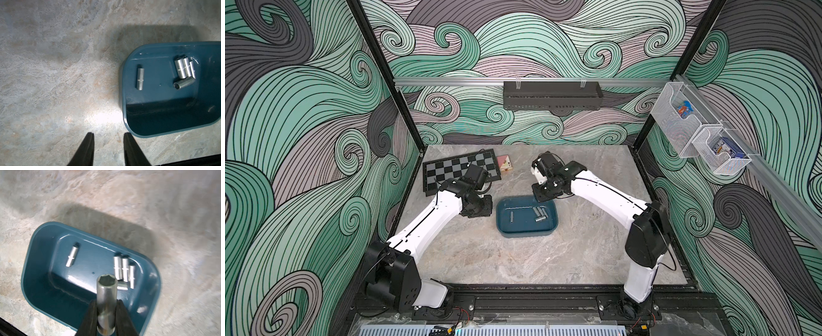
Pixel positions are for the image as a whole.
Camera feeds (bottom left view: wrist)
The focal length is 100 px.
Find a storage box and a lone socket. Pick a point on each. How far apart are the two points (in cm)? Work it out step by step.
Storage box: at (37, 283), depth ≈ 22.4 cm
Lone socket: at (72, 256), depth ≈ 23.5 cm
Offset in the image plane ≈ 9.4 cm
Depth offset = 23.5 - 22.4 = 1.1 cm
Distance = sqrt(offset in the image plane^2 + depth offset^2) = sqrt(9.4^2 + 1.1^2) = 9.5 cm
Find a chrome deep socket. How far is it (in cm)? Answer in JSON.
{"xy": [107, 291], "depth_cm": 6.9}
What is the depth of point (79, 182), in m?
0.224
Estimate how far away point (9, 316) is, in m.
0.277
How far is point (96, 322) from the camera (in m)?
0.074
